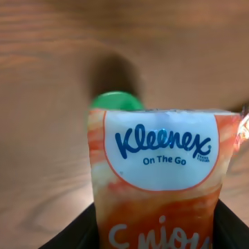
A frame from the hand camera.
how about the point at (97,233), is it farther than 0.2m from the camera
No.
